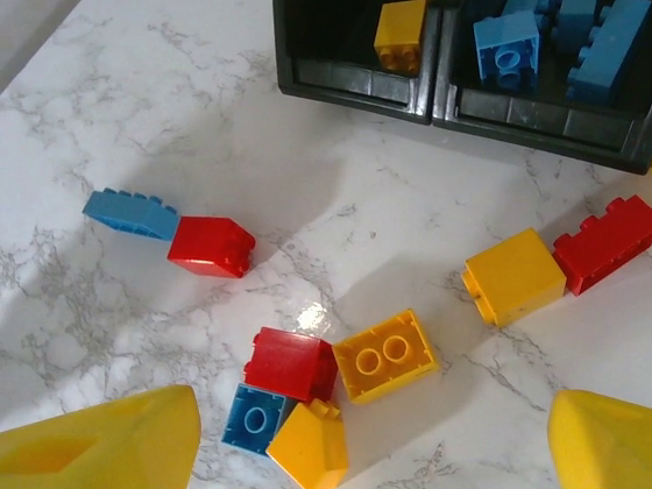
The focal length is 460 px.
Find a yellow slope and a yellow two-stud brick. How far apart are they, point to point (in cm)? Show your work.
Yellow slope: at (311, 445), depth ≈ 22.0 cm
Yellow two-stud brick: at (385, 355), depth ≈ 23.6 cm
Difference in the image plane ≈ 5.3 cm
Depth difference = 23.6 - 22.0 = 1.6 cm
Distance = √(difference in the image plane² + depth difference²) = √(5.3² + 1.6²) = 5.5 cm
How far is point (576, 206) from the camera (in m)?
0.260
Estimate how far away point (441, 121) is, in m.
0.274
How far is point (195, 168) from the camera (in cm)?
36.5
